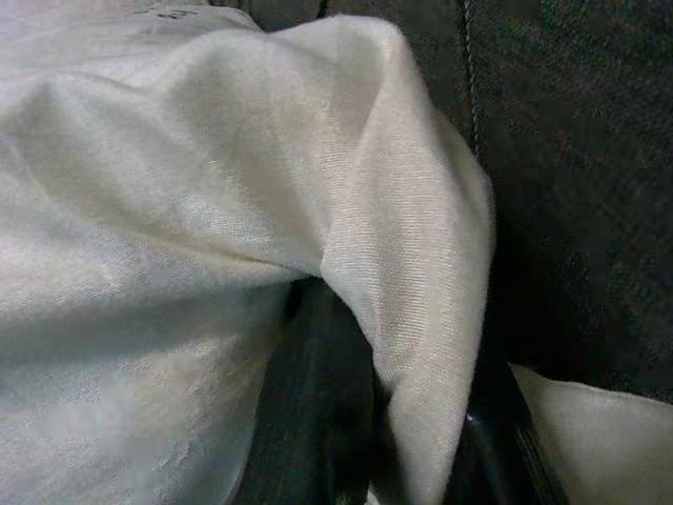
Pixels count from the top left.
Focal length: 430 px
> How far is pixel (324, 362) from me, looking through this camera? No need to be exact.
Approx. 63 mm.
> What's the length of the vector from pixel (441, 281) to pixel (149, 178)? No need to be exact.
Approx. 49 mm.
> I'd like the distance from the camera to pixel (441, 281). No need to be exact.
Approx. 61 mm.
> Estimate the distance from the camera to pixel (241, 291). No need to be exact.
Approx. 75 mm.
